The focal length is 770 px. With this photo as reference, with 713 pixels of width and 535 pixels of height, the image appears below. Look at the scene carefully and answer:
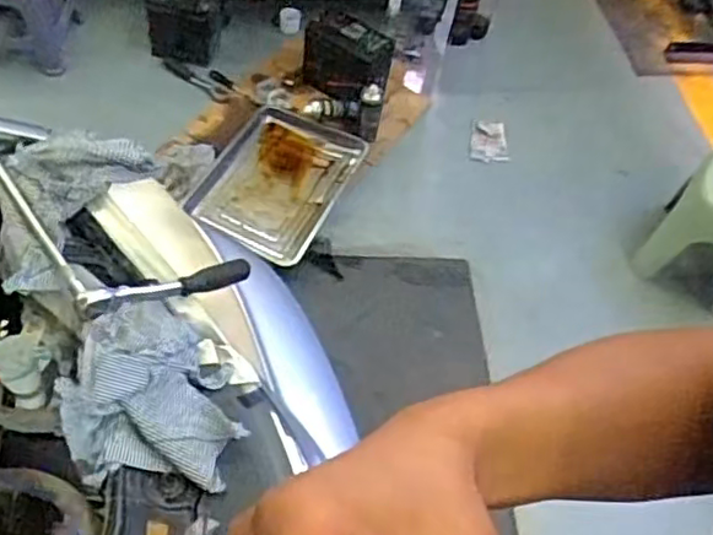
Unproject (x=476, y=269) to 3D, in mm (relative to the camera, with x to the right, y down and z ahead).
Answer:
(284, 5, 1923)

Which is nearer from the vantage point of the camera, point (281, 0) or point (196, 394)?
point (196, 394)

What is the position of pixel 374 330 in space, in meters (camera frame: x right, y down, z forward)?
(0.036, 0.144, 1.767)

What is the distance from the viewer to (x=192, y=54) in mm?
2317

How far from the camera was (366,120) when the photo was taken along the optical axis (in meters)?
2.059

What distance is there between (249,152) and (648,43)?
3.767ft

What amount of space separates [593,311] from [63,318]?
4.689 ft

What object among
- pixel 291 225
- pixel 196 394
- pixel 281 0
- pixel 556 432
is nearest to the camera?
pixel 556 432

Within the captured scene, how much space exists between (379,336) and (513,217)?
1.617 ft

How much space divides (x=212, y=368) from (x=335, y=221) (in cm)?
109.1

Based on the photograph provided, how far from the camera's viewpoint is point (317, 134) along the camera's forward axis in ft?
6.671

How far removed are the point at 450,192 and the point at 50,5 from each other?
1241mm

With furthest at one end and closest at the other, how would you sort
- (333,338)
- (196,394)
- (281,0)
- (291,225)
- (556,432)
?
1. (281,0)
2. (291,225)
3. (333,338)
4. (196,394)
5. (556,432)

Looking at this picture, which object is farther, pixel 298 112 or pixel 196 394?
pixel 298 112

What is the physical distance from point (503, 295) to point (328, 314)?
1.461ft

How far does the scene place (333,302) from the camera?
5.841 feet

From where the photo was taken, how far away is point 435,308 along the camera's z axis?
184.0 cm

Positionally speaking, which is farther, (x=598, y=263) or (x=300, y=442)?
(x=598, y=263)

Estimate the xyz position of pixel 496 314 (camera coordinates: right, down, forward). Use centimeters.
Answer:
(32.4, 11.3, 188.9)

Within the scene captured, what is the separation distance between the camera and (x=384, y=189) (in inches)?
77.22

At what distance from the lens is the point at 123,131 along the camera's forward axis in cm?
234.4

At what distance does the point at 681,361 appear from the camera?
0.435 m

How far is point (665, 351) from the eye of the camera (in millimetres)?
441
